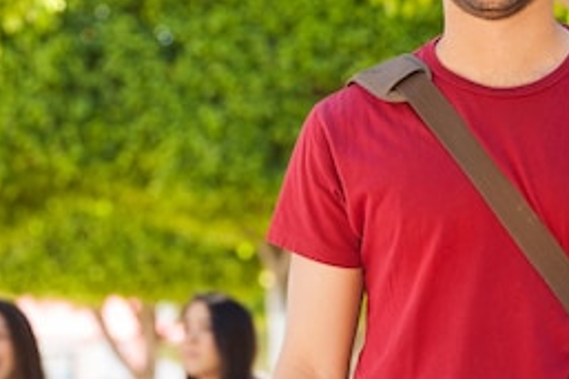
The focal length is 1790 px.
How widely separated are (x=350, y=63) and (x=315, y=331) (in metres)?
21.2

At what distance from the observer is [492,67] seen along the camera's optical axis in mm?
2663

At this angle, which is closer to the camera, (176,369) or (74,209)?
(74,209)

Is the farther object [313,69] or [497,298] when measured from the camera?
[313,69]

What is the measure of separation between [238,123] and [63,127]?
2.48 metres

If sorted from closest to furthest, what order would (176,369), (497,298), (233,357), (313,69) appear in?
(497,298)
(233,357)
(313,69)
(176,369)

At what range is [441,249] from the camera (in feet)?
8.32

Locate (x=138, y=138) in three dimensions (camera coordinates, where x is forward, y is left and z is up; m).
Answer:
(24.59, 2.01, 0.70)

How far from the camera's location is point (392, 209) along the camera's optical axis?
2.56 m

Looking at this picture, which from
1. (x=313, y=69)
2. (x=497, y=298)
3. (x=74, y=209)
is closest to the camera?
(x=497, y=298)

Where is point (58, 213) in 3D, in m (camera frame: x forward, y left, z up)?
(27.99, 3.55, -0.38)

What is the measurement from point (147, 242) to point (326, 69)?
10232mm

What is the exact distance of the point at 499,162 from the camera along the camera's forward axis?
8.36 ft

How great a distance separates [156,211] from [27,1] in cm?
1580

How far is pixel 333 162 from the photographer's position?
2647mm

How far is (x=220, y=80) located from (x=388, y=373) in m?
21.7

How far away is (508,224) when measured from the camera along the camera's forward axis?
2505mm

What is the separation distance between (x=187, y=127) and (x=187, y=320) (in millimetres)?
17434

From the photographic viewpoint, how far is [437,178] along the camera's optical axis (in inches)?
100

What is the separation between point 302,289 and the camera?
2684 mm

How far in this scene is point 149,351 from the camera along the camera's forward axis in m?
40.7

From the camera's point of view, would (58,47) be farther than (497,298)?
Yes

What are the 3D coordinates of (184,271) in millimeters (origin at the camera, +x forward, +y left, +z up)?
(33485, 1867, -1536)
